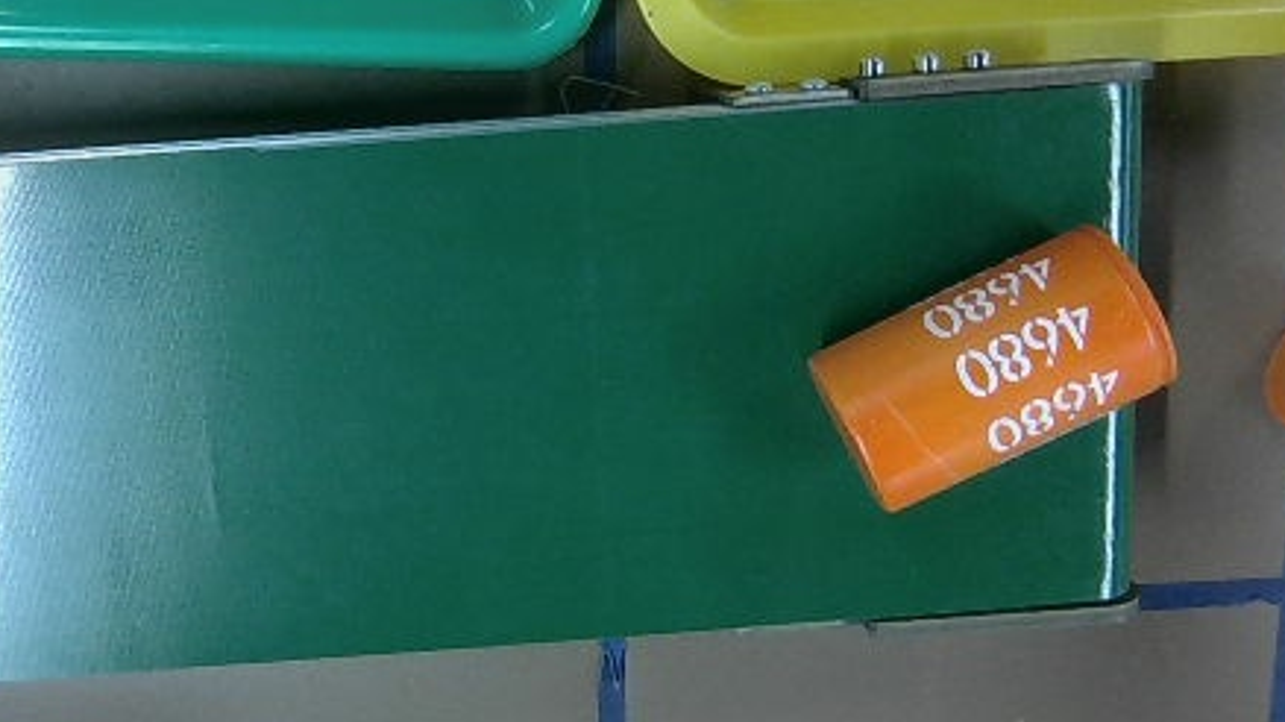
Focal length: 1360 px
open gripper how much for the orange cylinder at (1022, 353) in inches? Reply in plain English.
The orange cylinder at (1022, 353) is roughly 1.9 inches across.

Range to the orange cylinder at (1022, 353) in inches? Reply in plain English.
The scene depth at the orange cylinder at (1022, 353) is 13.9 inches.

Give an estimate of the overall length of the orange cylinder at (1022, 353). [inches] Reply in plain English.
Tip to tip, the orange cylinder at (1022, 353) measures about 3.4 inches.

